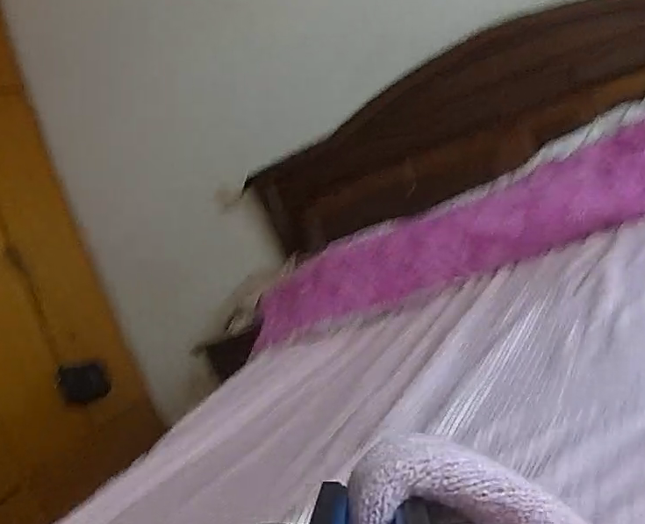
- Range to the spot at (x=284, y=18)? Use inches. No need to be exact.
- I'd estimate 93 in.
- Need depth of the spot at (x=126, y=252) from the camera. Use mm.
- It's 2876 mm away.
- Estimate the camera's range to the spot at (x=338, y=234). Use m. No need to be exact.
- The depth is 2.33 m.
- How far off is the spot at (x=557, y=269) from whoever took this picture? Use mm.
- It's 1259 mm away.
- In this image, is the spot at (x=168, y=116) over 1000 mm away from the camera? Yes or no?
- yes
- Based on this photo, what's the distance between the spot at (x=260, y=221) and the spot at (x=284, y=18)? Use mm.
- About 791 mm, straight-line.
